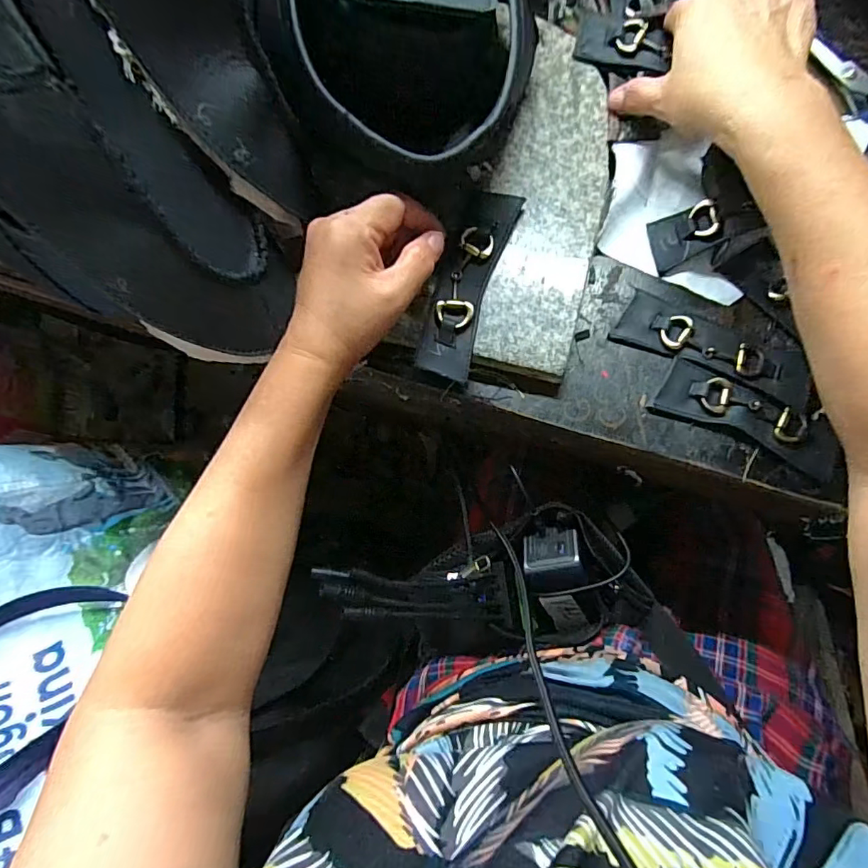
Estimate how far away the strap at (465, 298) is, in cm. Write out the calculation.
Opposite edges: (495, 192), (434, 379)
Actual size ≈ 13.6 cm
Size in the image = sqrt((495 - 434)^2 + (379 - 192)^2) = 197 px
Focal length ≈ 510 px
Distance from the camera = focal length * actual size / size in the image = 510 * 13.6 / 197 = 35.2 cm
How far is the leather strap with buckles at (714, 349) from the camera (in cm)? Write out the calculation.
Opposite edges: (612, 328), (816, 409)
Actual size ≈ 15.5 cm
Size in the image = sqrt((816 - 612)^2 + (409 - 328)^2) = 219 px
Distance from the camera = focal length * actual size / size in the image = 510 * 15.5 / 219 = 36.1 cm
